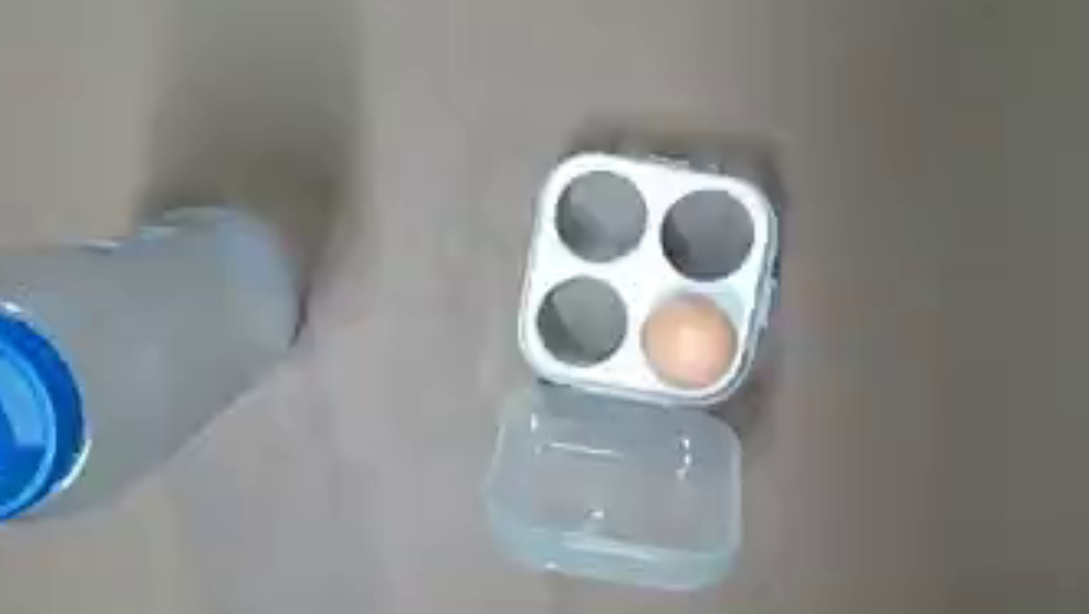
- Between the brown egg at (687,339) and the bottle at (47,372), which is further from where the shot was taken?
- Probably the brown egg.
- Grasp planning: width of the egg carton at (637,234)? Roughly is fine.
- Around 4 inches across.
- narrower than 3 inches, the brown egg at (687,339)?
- yep
